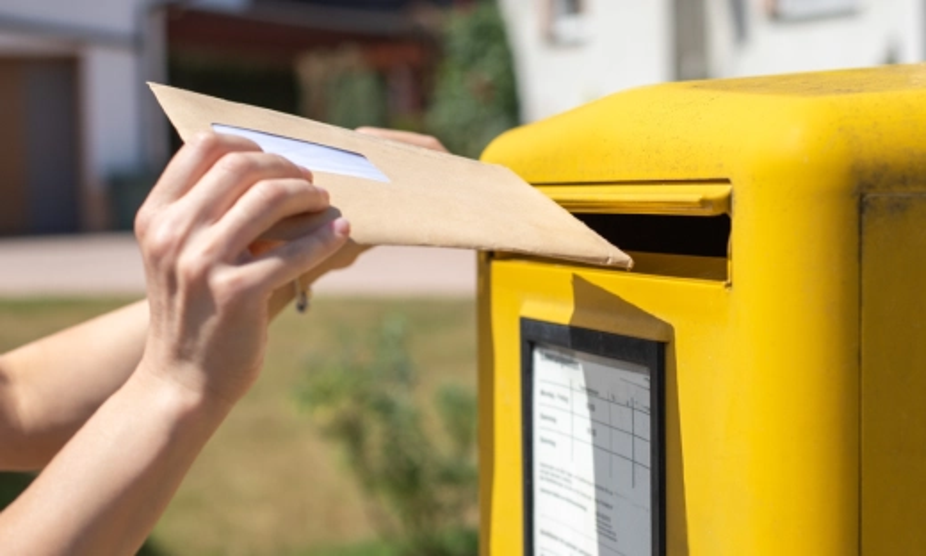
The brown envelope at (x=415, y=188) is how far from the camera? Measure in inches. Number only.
34.8
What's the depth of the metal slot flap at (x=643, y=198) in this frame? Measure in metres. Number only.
0.865
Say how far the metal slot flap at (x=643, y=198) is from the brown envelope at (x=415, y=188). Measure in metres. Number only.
0.112
